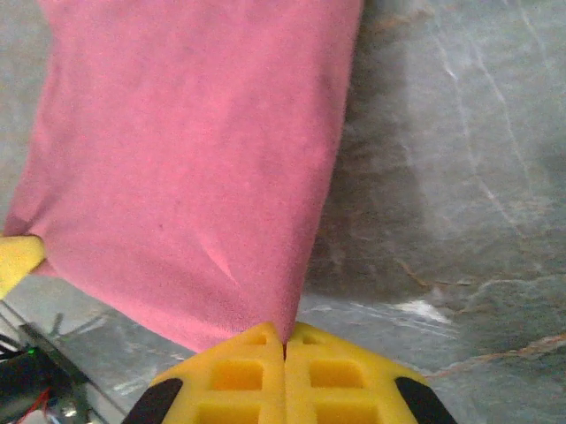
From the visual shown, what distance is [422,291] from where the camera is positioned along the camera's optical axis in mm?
106

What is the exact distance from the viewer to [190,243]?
0.158 m

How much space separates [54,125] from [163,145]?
115 mm

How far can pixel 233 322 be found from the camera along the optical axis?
0.141 metres

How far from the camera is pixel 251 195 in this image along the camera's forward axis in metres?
0.135

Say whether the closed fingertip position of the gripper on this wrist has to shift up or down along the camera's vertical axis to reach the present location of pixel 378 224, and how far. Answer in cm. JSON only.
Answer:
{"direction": "up", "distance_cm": 3.0}

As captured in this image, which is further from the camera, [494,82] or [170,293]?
[170,293]

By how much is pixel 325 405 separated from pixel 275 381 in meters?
0.010

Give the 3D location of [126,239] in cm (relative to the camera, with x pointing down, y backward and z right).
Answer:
(1.7, -18.8, -8.7)

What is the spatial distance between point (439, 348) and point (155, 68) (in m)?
0.170

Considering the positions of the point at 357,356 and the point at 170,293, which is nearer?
the point at 357,356

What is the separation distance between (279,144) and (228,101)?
31 millimetres

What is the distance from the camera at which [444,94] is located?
0.095 metres

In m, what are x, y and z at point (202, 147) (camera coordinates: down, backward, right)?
(-0.027, -0.150, -0.037)

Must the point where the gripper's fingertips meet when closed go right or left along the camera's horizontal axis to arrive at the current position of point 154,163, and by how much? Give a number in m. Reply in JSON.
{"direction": "left", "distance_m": 0.067}

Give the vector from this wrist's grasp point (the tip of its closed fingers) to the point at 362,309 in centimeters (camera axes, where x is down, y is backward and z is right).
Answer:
(0.0, -2.6, 2.6)

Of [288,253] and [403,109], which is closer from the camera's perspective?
[403,109]

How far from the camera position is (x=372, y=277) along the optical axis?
11.6 centimetres

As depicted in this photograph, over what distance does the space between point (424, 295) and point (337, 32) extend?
86 millimetres

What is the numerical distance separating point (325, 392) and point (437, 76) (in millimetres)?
85

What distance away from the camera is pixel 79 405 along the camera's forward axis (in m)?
0.327

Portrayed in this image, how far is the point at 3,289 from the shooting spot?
0.207 m

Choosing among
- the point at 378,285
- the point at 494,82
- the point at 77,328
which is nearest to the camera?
the point at 494,82

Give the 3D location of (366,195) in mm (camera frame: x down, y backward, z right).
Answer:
(-4, -114, 26)

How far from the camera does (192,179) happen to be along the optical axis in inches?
6.13

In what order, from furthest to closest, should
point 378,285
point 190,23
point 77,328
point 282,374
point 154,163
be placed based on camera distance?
1. point 77,328
2. point 154,163
3. point 190,23
4. point 378,285
5. point 282,374

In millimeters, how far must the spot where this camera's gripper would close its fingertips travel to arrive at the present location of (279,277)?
34
